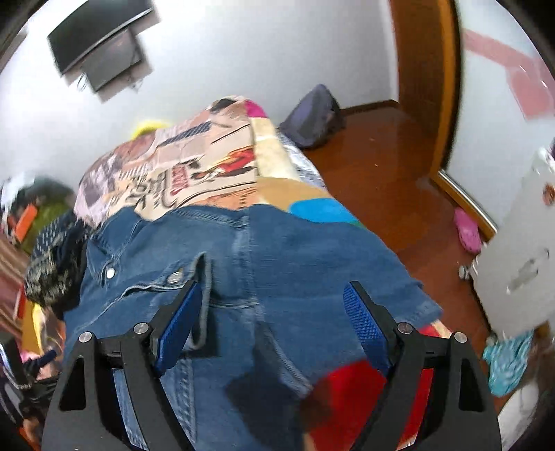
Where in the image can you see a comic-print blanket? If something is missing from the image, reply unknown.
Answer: (x=194, y=166)
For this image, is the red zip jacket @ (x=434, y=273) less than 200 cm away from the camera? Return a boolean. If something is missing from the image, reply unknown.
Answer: unknown
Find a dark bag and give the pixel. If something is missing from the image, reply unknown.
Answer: (x=312, y=118)
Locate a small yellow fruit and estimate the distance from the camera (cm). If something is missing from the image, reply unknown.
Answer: unknown
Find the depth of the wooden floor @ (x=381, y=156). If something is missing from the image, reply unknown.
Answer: The depth is 114.3 cm.
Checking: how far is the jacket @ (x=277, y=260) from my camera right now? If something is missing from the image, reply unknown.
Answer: Roughly 21.5 cm from the viewpoint.
